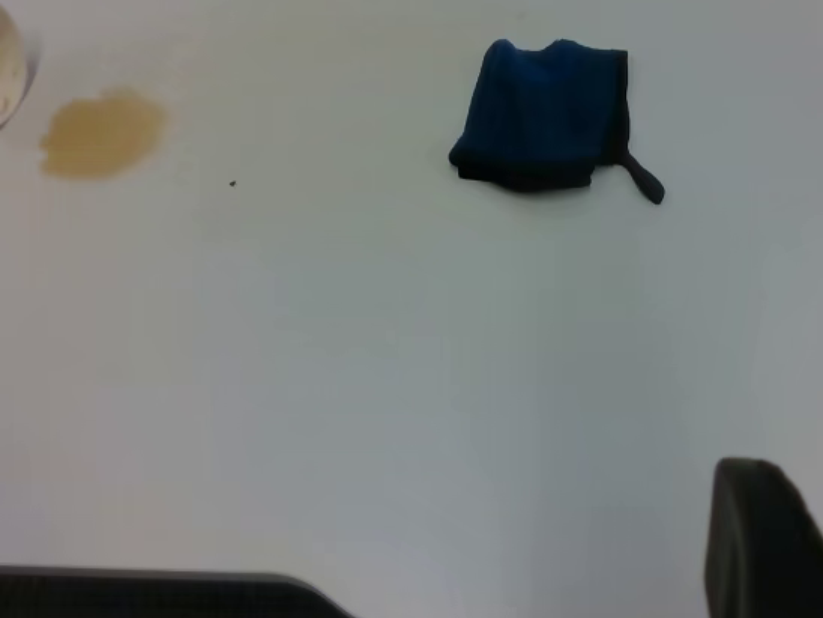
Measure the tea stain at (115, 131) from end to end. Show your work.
Real span ≈ 7.9 cm
Endpoints: (45, 151), (165, 118)
Apparent span = sqrt((165 - 45)^2 + (151 - 118)^2) = 124 px
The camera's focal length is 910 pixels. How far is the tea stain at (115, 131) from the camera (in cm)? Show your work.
Depth = focal length * real span / apparent span = 910 * 7.9 / 124 = 58.0 cm
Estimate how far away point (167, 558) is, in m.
0.462
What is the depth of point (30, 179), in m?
0.590
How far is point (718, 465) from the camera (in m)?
0.483
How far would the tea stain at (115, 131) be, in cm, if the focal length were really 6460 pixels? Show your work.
Depth = focal length * real span / apparent span = 6460 * 7.9 / 124 = 411.6 cm
